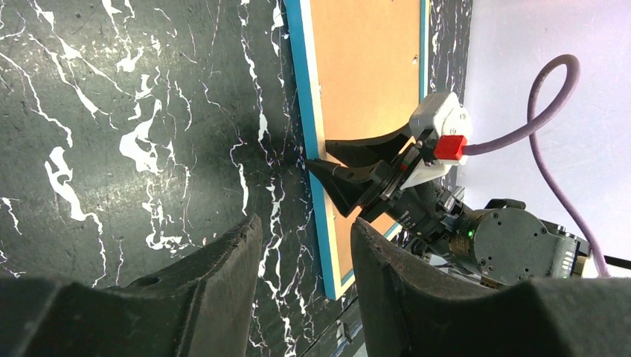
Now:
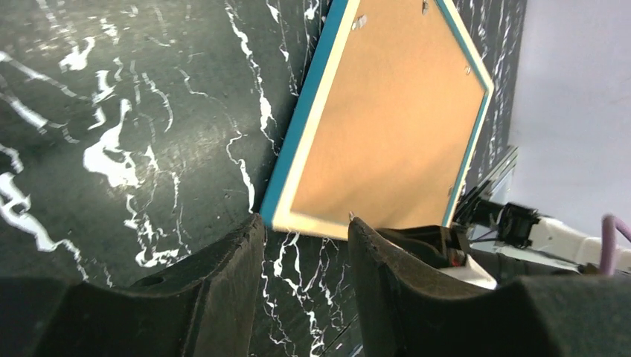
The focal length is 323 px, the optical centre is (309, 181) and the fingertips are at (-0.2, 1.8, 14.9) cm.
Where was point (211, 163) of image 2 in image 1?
[216, 163]
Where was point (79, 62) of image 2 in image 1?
[130, 66]
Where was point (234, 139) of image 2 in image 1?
[237, 145]
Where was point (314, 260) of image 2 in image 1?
[292, 266]
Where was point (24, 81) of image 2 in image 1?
[87, 75]
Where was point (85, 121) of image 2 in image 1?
[126, 113]
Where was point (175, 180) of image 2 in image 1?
[187, 173]
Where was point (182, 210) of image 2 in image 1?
[189, 201]
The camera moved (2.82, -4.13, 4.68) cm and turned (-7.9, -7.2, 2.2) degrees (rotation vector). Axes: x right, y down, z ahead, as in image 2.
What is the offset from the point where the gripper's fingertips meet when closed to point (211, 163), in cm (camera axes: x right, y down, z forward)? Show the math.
In image 1: (216, 163)
Lens distortion: small
Without the rotation = (216, 163) rotated by (7.9, 7.2, -2.2) degrees = (256, 122)
Disparity in x = 256 - 211 = 45 px
Pixels from centre = 256 - 309 = -53 px
Depth = (focal length × move right - pixels from centre × move ahead) / disparity = (323 × 2.82 - (-53) × 4.68) / 45 = (910.86 - (-248.04)) / 45 = 1158.9 / 45 = 25.8 cm
Right of the camera = (x - centre x) × depth / focal length = (211 - 309) × 25.8 / 323 = -7.8 cm
Down from the camera = (y - centre y) × depth / focal length = (163 - 181) × 25.8 / 323 = -1.4 cm
From the fingertips = (right, down, depth) - fingertips = (-7.8, -1.4, 25.8) - (-0.2, 1.8, 14.9) = (-7.6, -3.2, 10.9) cm
Between the fingers? no
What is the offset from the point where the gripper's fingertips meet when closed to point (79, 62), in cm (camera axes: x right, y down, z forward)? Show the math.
In image 1: (130, 66)
Lens distortion: small
Without the rotation = (130, 66) rotated by (7.9, 7.2, -2.2) degrees = (166, 28)
Disparity in x = 166 - 79 = 87 px
Pixels from centre = 166 - 309 = -143 px
Depth = (focal length × move right - pixels from centre × move ahead) / disparity = (323 × 2.82 - (-143) × 4.68) / 87 = (910.86 - (-669.24)) / 87 = 1580.1 / 87 = 18.2 cm
Right of the camera ≈ -13.2 cm
Down from the camera ≈ -6.8 cm
From the fingertips = (right, down, depth) - fingertips = (-13.2, -6.8, 18.2) - (-0.2, 1.8, 14.9) = (-13.0, -8.6, 3.3) cm
Between the fingers? no
